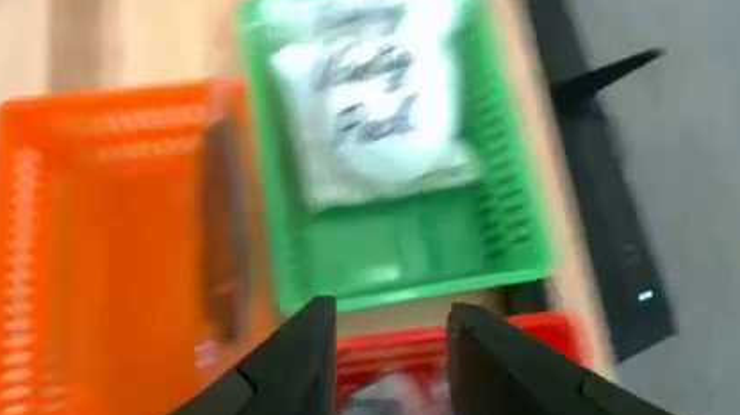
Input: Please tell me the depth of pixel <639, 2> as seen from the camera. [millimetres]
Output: The camera is 1371 millimetres from pixel <639, 2>.
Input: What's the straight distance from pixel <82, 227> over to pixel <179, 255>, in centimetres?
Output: Around 5.2 centimetres.
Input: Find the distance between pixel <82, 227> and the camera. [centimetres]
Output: That's 28.7 centimetres.
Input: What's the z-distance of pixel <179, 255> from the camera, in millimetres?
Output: Roughly 289 millimetres.
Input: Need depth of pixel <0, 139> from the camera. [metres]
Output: Pixel <0, 139> sits about 0.244 metres away.
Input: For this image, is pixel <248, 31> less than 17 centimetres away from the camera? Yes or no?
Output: No
